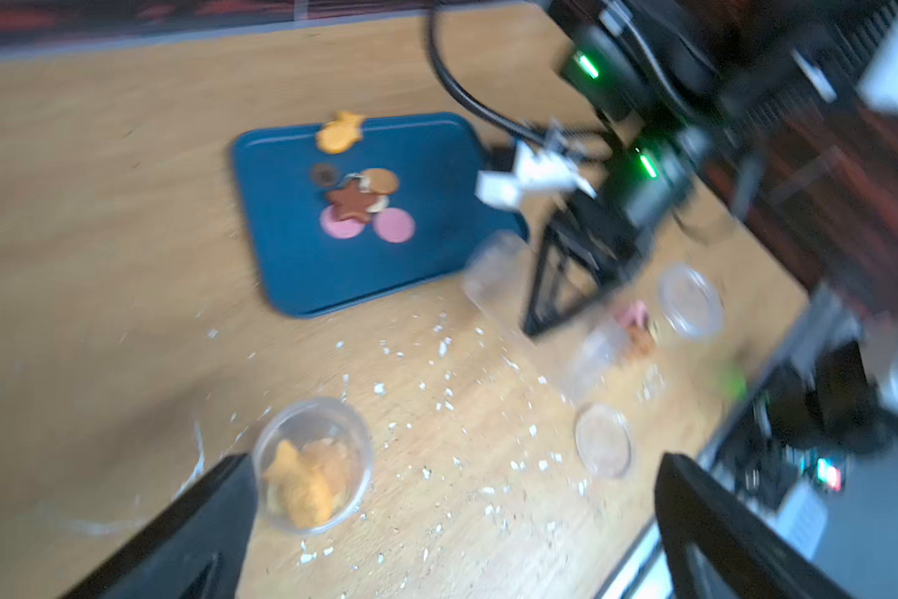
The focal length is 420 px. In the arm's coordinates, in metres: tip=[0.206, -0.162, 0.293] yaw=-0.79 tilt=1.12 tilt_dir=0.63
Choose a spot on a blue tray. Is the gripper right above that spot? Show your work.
Blue tray: at (323, 274)
Where the gripper would land: (337, 537)
Offset right in the image ~ -0.044 m
Offset up in the image ~ 0.203 m
Image right, in the arm's axes = (cos(yaw), sin(yaw)) = (cos(-0.79), sin(-0.79)) = (0.704, -0.710)
Image up, in the arm's axes = (-sin(yaw), cos(yaw)) = (0.710, 0.704)
Move = offset right * image right + offset up * image up = -0.044 * (0.704, -0.710) + 0.203 * (0.710, 0.704) = (0.113, 0.174) m
New position = tip + move = (0.206, -0.162) + (0.113, 0.174) = (0.319, 0.012) m
Distance to move = sqrt(0.113**2 + 0.174**2) = 0.207 m
Lined up (within 0.02 m)? 0.207 >= 0.02, so no
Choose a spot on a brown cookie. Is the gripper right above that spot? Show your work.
Brown cookie: at (348, 199)
Where the gripper would land: (337, 537)
Offset right in the image ~ -0.033 m (as if seen from straight overhead; perspective puts the point's pixel right of the landing spot)
Offset up in the image ~ 0.282 m
Image right, in the arm's axes = (cos(yaw), sin(yaw)) = (cos(-0.79), sin(-0.79)) = (0.704, -0.710)
Image up, in the arm's axes = (-sin(yaw), cos(yaw)) = (0.710, 0.704)
Move = offset right * image right + offset up * image up = -0.033 * (0.704, -0.710) + 0.282 * (0.710, 0.704) = (0.177, 0.222) m
New position = tip + move = (0.206, -0.162) + (0.177, 0.222) = (0.383, 0.060) m
Distance to move = sqrt(0.177**2 + 0.222**2) = 0.284 m
Lined up (within 0.02 m)? 0.284 >= 0.02, so no
